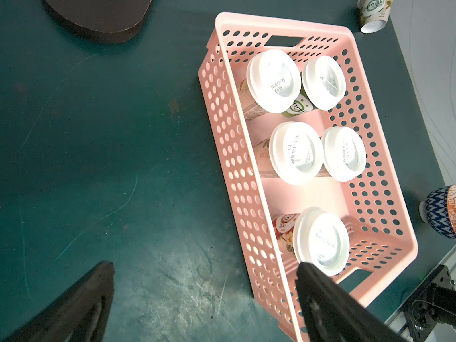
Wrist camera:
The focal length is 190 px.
So in this frame, is the yogurt cup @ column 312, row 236 off to the right or the left of the gripper?
Answer: right
Should the yogurt cup go down or up in the frame in order to reach the lid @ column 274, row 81?
Answer: up
Which direction, right or left, takes the gripper farther from the lid?
Answer: left
